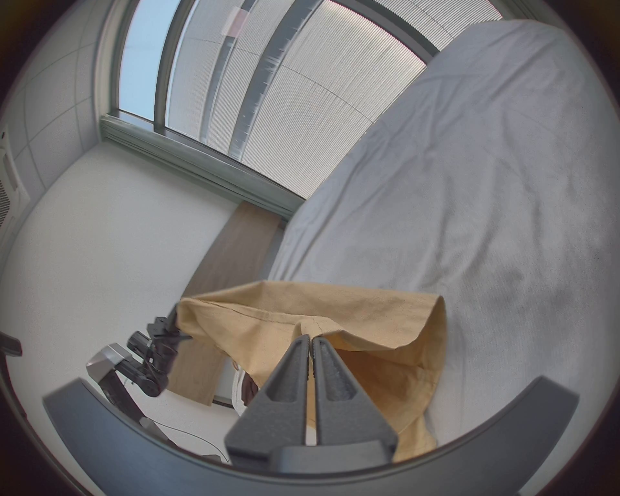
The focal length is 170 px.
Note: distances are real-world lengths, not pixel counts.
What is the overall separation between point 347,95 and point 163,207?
156.9cm

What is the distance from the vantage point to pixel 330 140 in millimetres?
1020

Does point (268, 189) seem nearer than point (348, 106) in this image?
No

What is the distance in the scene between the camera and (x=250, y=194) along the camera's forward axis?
133.3 centimetres

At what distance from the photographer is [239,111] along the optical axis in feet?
3.109

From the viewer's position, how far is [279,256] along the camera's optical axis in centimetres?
117.8

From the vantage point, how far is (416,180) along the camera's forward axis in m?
0.296

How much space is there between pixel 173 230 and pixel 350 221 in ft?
4.225

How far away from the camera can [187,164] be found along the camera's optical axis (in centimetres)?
113.9

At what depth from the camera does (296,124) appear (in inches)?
38.30

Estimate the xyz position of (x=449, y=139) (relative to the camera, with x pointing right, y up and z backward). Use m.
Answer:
(0.284, 0.219, -0.239)

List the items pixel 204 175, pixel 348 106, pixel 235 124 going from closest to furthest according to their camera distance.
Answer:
pixel 348 106 → pixel 235 124 → pixel 204 175

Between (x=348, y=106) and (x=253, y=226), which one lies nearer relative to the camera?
(x=348, y=106)

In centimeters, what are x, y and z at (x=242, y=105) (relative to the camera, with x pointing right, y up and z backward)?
(-47.1, 100.2, -91.0)

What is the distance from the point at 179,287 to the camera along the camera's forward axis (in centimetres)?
90.8

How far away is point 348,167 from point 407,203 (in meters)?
0.551

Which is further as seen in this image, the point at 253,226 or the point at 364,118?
the point at 253,226

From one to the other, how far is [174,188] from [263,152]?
0.879m

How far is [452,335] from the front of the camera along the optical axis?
135 millimetres

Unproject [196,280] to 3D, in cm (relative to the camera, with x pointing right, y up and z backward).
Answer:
(-72.8, -20.7, -93.7)

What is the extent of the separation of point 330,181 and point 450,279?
2.918ft

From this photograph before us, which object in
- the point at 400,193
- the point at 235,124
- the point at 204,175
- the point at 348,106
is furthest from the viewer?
the point at 204,175

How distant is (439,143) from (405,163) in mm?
99
